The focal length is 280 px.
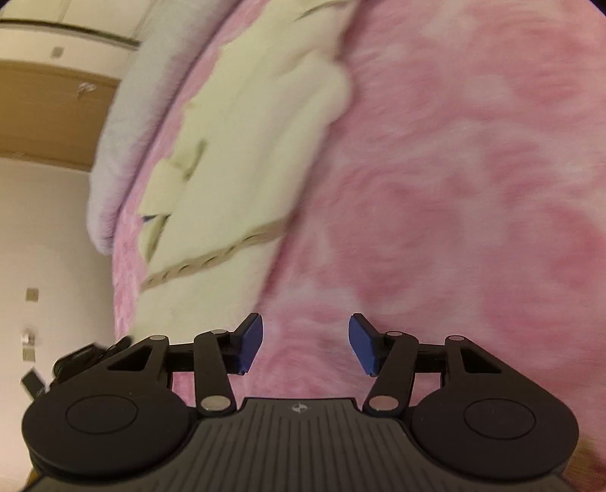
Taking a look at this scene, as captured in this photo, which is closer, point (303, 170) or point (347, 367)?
point (347, 367)

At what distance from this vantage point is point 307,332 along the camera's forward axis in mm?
213

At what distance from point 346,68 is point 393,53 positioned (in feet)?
0.162

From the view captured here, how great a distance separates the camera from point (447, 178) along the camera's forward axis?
0.498ft

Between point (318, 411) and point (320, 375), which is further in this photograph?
point (320, 375)

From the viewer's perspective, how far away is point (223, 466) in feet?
0.129

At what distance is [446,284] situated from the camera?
142mm

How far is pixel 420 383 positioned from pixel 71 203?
2.508m

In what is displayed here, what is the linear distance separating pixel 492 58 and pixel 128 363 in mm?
270

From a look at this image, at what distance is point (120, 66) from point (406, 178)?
209.6 cm

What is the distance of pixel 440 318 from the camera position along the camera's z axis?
0.141 meters

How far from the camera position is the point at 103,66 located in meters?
1.201

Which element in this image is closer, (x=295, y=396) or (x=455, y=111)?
(x=455, y=111)

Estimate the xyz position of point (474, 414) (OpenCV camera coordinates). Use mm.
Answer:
(39, 36, 48)

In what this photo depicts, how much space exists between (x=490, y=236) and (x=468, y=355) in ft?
0.293

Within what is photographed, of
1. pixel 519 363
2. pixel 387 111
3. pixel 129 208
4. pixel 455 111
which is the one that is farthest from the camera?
pixel 129 208

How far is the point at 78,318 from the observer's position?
1.299 metres

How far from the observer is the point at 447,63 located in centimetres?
15.7

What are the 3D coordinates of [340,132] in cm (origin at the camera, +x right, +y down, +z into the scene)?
(3.3, -10.6, 21.9)

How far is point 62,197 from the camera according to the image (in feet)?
5.376

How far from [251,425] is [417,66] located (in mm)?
249

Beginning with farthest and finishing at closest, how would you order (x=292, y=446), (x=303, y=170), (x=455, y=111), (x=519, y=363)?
(x=303, y=170), (x=455, y=111), (x=519, y=363), (x=292, y=446)

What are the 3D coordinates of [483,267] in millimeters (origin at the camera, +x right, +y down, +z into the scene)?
(101, 5, 133)
